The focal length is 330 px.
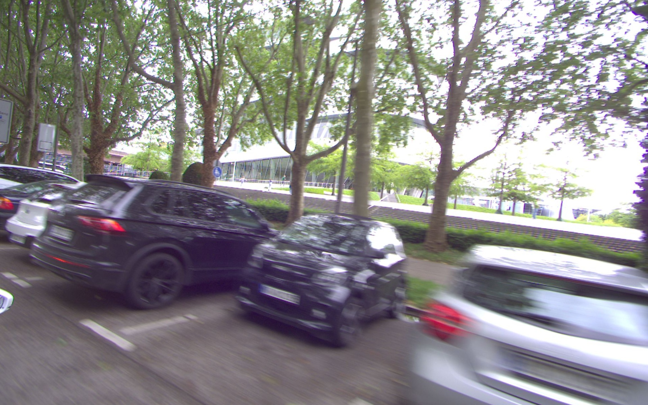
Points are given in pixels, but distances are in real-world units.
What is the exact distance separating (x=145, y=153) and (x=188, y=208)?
2572 inches

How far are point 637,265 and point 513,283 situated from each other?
1301cm

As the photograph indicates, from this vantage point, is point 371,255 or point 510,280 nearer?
point 510,280

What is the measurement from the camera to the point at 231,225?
5.39m

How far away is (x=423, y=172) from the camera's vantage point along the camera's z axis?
39.0 m

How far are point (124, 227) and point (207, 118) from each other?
1838 centimetres

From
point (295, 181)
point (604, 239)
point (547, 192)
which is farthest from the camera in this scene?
point (547, 192)

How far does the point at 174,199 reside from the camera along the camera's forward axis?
15.2 ft

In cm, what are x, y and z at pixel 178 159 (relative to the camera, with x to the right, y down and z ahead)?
(-491, -169, 1114)

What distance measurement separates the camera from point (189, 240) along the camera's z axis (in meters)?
4.57

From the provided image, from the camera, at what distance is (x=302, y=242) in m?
4.84

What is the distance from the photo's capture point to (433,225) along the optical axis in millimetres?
13349

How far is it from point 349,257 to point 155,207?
2.65 metres

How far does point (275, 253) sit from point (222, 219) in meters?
1.53

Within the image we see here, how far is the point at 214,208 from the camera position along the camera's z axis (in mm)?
5179

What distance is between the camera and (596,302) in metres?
2.22

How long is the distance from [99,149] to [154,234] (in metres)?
29.2

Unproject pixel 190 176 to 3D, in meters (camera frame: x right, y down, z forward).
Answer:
(-9.81, -2.44, 24.18)

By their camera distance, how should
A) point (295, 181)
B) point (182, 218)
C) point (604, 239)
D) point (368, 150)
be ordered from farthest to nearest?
point (604, 239)
point (295, 181)
point (368, 150)
point (182, 218)

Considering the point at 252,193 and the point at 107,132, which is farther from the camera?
the point at 252,193

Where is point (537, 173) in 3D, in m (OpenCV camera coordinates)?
(22.38, -3.84, 35.14)

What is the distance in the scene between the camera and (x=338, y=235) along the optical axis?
19.6 feet

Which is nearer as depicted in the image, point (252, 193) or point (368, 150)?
point (368, 150)
